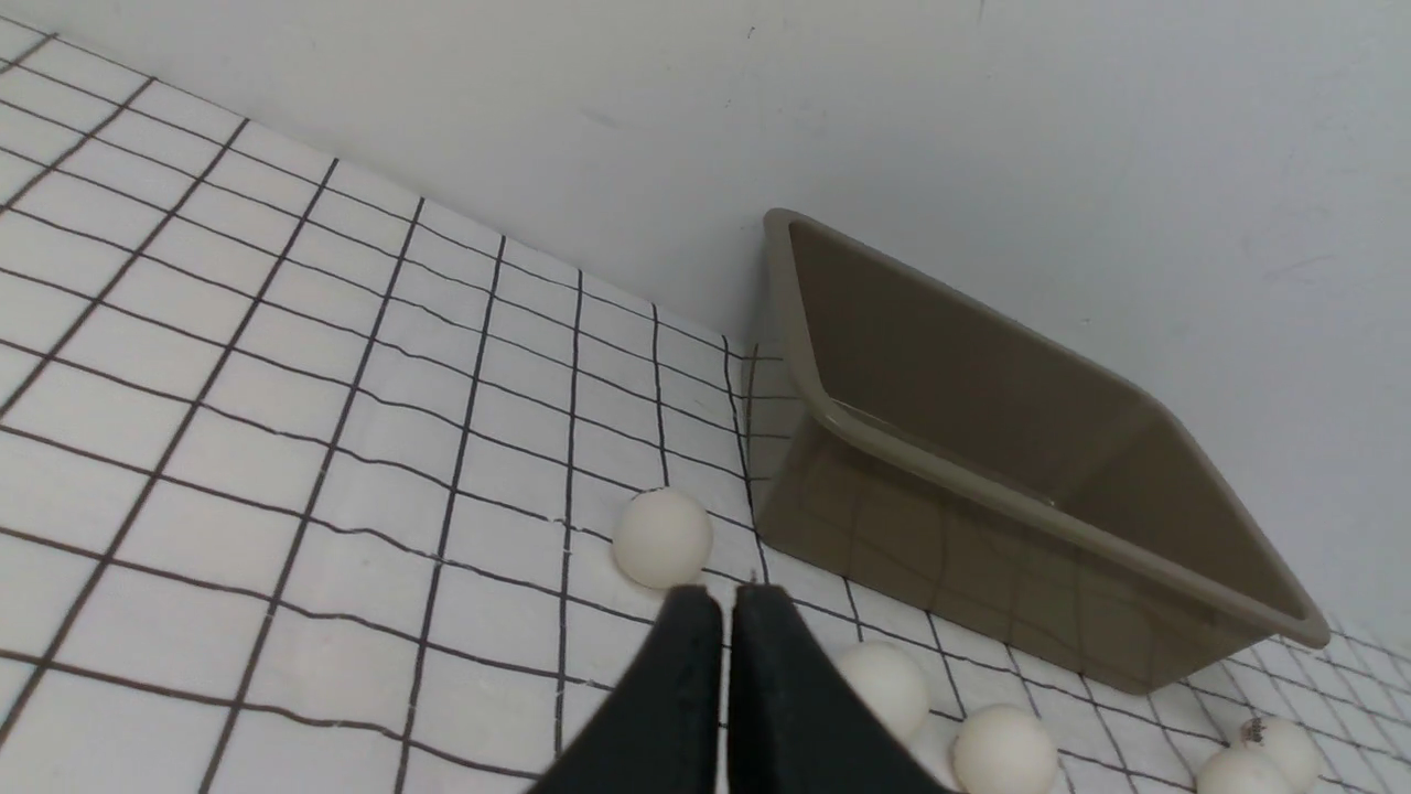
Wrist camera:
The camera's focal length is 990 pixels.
The ball near 664,533 is approximately 37 mm in width.
The ball near 664,533 is at a depth of 381 mm.
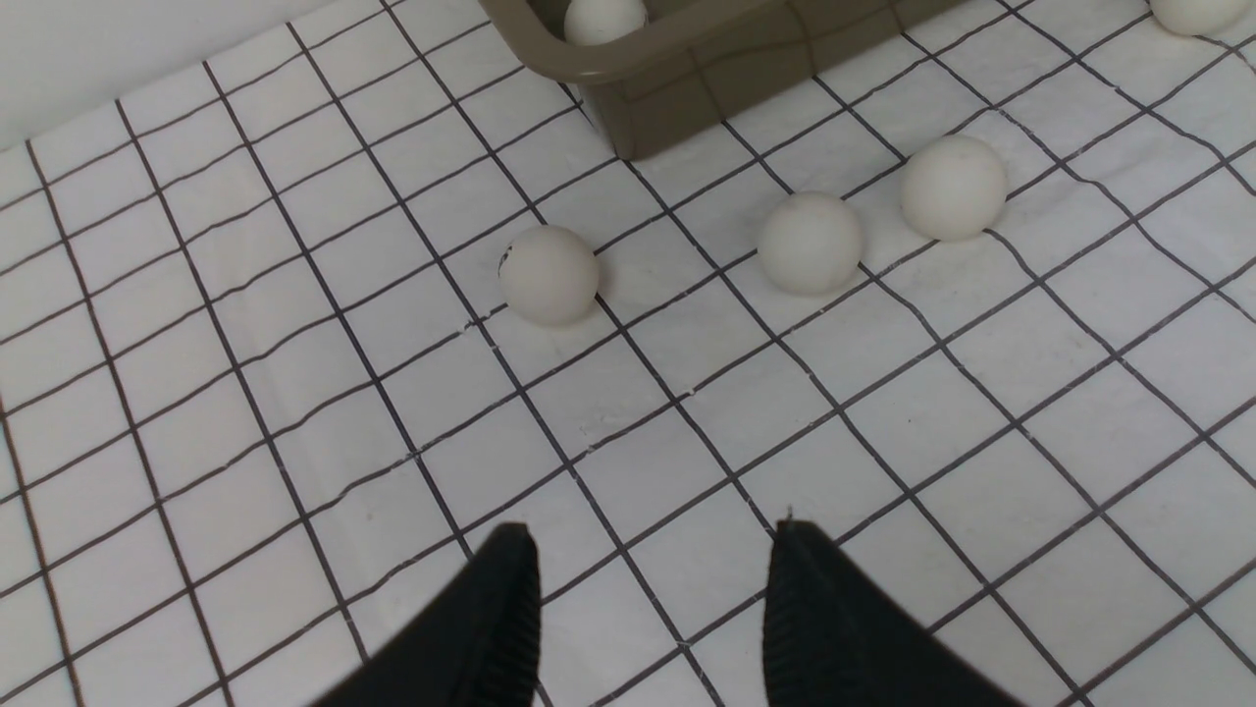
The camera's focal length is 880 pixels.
The ball near 547,268 is at a depth of 338 mm.
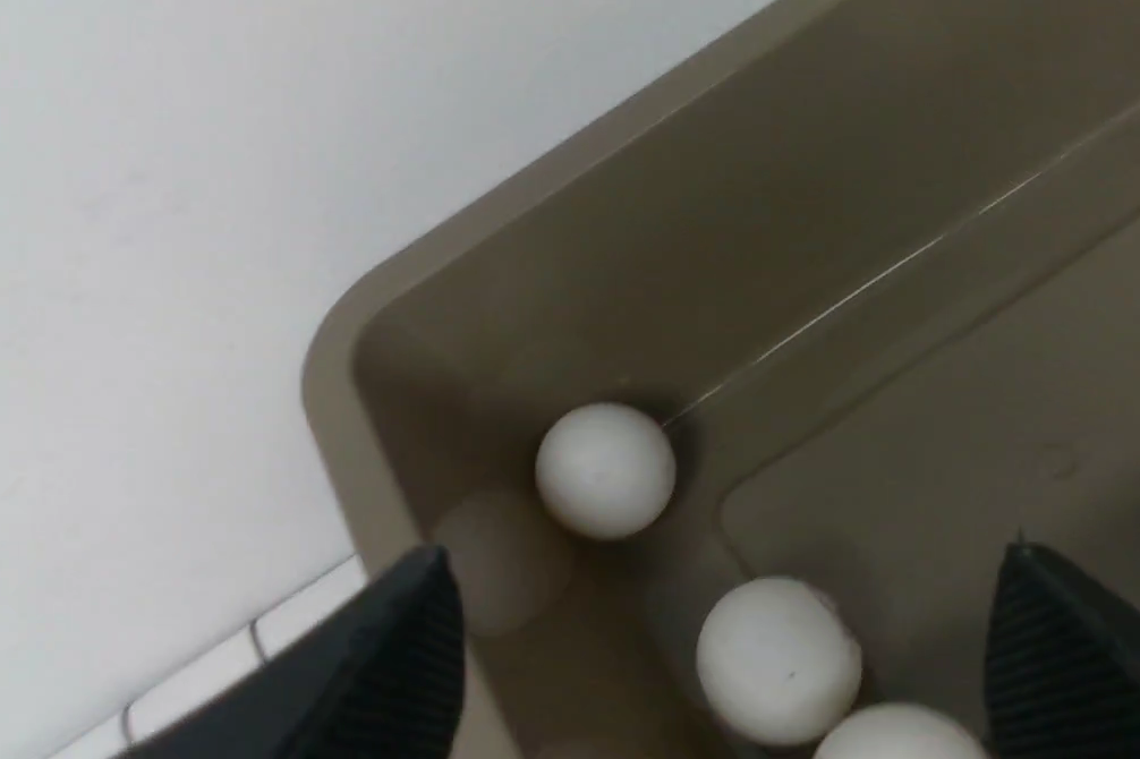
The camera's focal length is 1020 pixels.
The ball near 604,454 is at a depth of 267 mm.
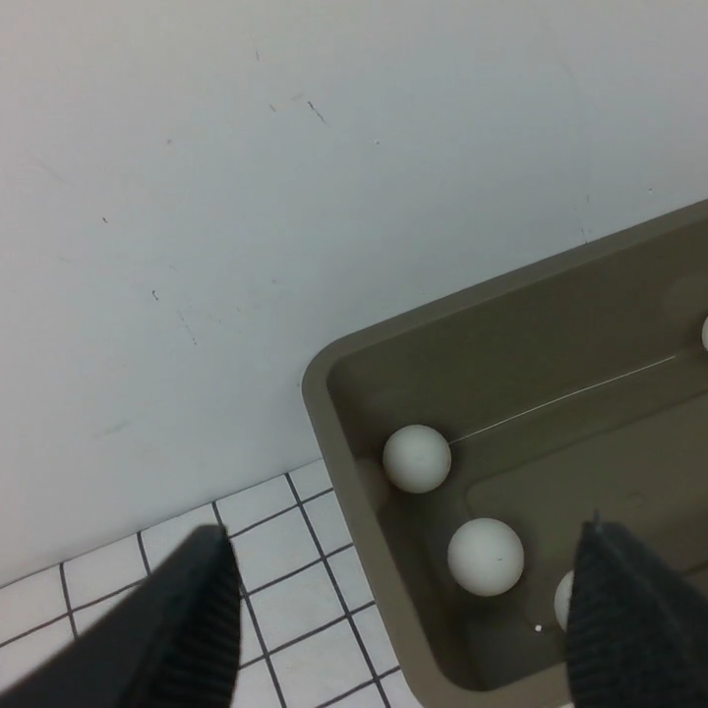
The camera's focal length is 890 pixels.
The ball near 483,552 is at a depth of 441 mm.
